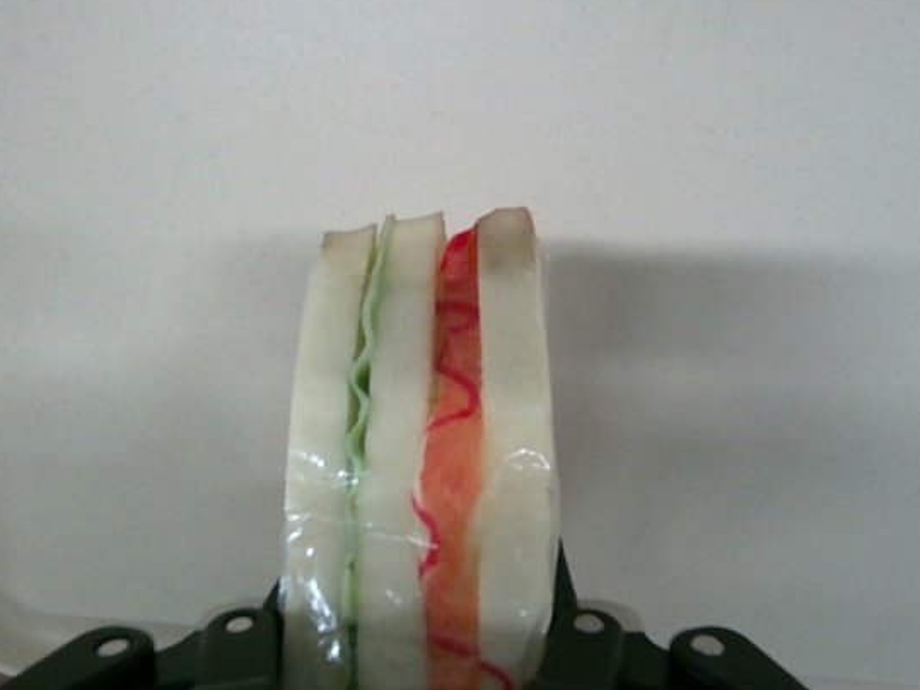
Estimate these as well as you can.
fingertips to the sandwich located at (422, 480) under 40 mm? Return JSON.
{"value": false}
